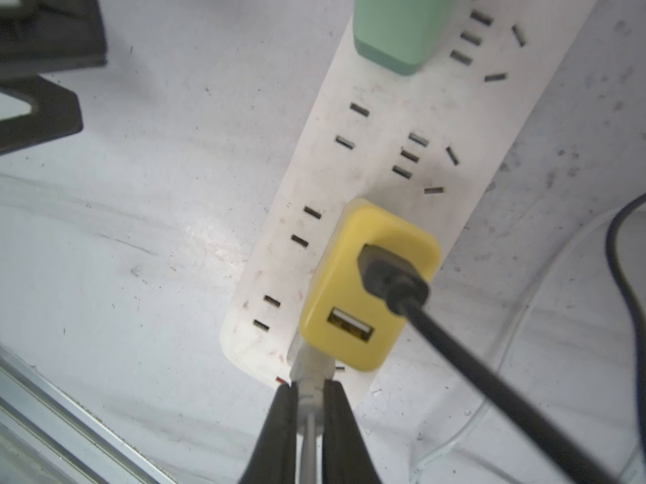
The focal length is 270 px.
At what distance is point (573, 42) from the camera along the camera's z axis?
121 millimetres

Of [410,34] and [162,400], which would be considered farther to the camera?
[162,400]

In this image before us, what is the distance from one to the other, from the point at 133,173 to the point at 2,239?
108 millimetres

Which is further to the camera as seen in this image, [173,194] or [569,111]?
[173,194]

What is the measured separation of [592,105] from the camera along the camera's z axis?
0.408 ft

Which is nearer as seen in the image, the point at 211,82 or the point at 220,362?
the point at 211,82

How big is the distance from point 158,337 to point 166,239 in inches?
2.37

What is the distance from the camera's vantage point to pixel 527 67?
0.123 meters

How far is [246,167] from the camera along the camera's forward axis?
14.4 cm

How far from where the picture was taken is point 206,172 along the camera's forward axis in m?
0.147

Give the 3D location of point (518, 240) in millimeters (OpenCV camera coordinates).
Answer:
(96, 0, 137)

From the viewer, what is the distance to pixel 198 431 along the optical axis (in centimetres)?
17.6

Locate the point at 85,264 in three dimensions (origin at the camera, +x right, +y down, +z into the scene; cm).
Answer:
(-15.0, 1.3, 16.5)

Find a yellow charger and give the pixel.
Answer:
[336, 278]

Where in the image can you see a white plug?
[310, 368]

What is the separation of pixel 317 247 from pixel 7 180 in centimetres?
20.0

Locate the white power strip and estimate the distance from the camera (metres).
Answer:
(385, 125), 0.126 metres

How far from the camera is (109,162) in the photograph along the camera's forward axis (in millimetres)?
153

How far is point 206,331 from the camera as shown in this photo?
164 millimetres

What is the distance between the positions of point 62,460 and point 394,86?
319mm
